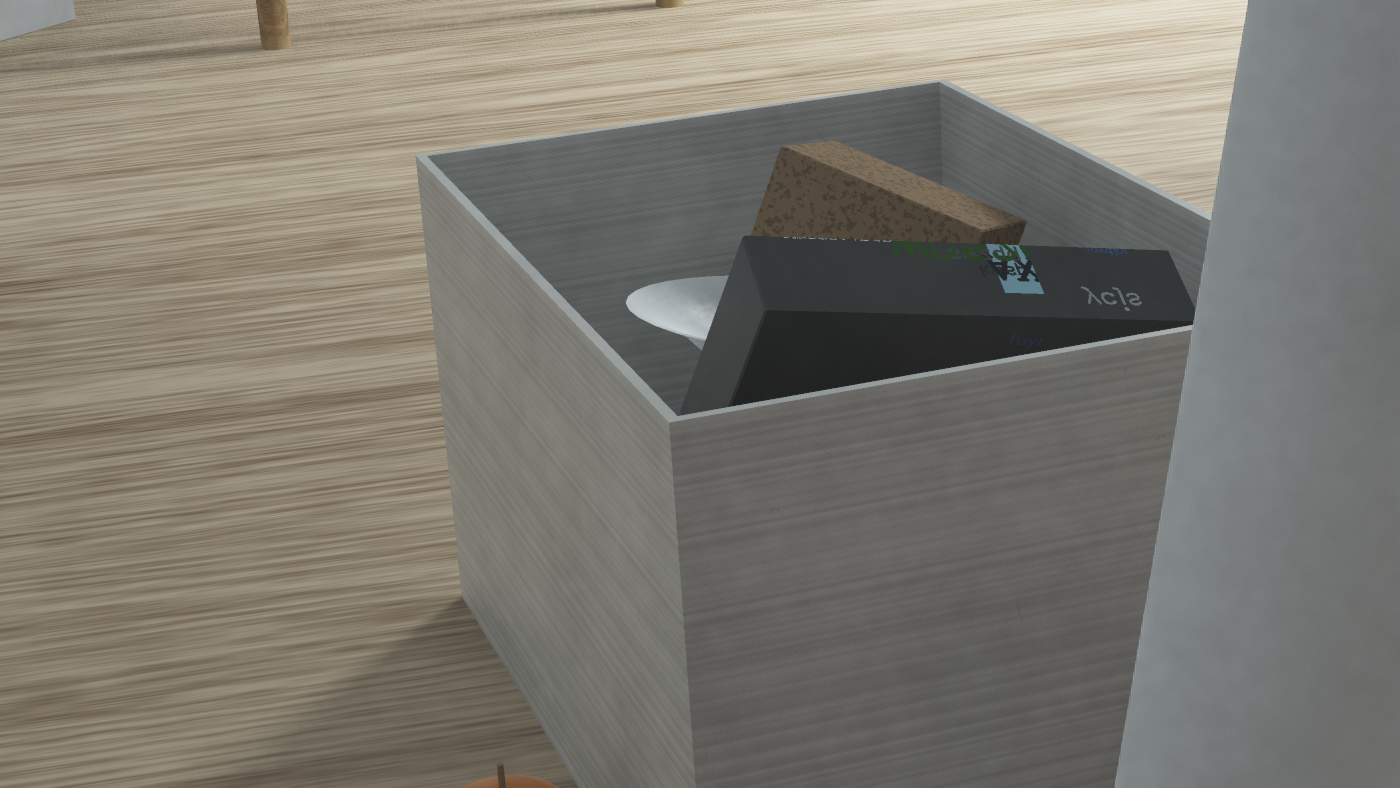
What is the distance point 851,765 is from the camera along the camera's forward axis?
0.907 metres

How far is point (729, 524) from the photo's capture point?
0.863 meters

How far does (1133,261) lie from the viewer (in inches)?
39.02

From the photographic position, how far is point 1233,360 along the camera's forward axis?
584 mm

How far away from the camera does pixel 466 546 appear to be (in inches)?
48.32

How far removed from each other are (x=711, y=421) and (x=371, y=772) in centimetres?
32.4

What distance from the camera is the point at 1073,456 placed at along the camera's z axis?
0.897 metres

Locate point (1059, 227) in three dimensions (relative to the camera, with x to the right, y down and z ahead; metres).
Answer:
(0.158, -0.073, 1.148)

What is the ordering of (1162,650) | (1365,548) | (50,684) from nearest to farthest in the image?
(1365,548) < (1162,650) < (50,684)

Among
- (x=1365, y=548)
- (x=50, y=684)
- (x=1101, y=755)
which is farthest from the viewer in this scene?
(x=50, y=684)

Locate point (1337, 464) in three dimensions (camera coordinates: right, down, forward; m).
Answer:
(0.140, 0.016, 0.575)

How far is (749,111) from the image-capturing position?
1.226m

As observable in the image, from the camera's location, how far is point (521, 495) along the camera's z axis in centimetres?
108.7

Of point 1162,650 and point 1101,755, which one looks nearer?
point 1162,650

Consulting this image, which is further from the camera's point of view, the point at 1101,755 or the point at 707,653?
the point at 1101,755

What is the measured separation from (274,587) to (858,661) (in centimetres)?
47.1

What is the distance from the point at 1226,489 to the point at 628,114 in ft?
5.166

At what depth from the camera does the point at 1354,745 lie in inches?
23.73

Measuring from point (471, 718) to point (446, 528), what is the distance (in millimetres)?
217

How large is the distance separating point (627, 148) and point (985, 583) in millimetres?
382

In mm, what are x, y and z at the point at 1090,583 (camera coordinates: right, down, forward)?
(137, 66, 915)

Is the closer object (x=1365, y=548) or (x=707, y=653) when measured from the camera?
(x=1365, y=548)

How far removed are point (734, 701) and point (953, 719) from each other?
8.3 cm
